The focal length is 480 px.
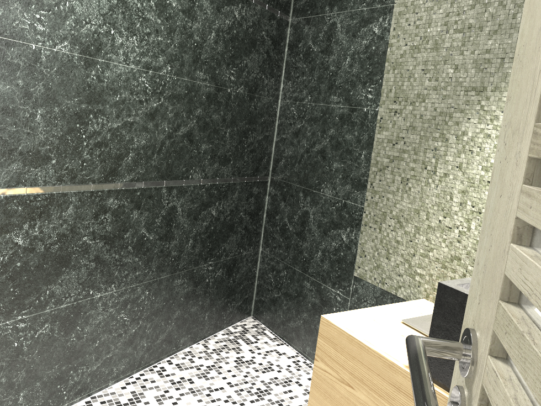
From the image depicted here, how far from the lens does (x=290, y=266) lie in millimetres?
3305

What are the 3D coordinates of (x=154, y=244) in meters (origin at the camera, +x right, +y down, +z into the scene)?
(-0.61, 0.23, 2.72)

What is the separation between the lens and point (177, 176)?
276 cm

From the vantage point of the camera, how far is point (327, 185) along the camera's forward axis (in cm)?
298

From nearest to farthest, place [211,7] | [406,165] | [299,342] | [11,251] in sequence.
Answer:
[11,251] < [406,165] < [211,7] < [299,342]

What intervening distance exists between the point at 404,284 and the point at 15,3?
2026 mm

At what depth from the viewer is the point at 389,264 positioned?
2506mm

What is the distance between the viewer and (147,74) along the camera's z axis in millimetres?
2439

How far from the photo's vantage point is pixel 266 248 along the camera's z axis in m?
3.57

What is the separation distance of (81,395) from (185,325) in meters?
0.72

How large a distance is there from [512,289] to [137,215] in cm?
227

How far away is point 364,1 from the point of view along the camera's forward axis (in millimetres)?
2722

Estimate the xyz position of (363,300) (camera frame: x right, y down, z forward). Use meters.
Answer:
(0.52, 0.55, 2.68)

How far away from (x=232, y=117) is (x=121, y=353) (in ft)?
4.85

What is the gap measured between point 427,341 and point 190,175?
2.36m

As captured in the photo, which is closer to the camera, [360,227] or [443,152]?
[443,152]

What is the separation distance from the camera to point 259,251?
3.64 metres

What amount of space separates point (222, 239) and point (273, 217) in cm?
45

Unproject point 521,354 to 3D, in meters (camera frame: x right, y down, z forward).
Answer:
(0.23, 0.14, 0.42)

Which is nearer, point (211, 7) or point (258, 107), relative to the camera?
point (211, 7)

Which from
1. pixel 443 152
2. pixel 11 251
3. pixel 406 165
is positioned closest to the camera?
pixel 11 251

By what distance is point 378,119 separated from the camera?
259 centimetres

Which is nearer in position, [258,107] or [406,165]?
[406,165]
